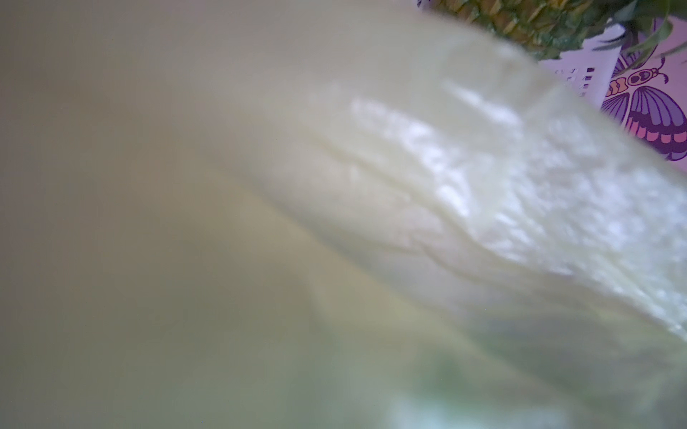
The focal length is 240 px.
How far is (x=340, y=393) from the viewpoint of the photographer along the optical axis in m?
0.07

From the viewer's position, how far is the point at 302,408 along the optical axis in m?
0.06

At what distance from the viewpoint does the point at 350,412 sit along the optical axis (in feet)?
0.20
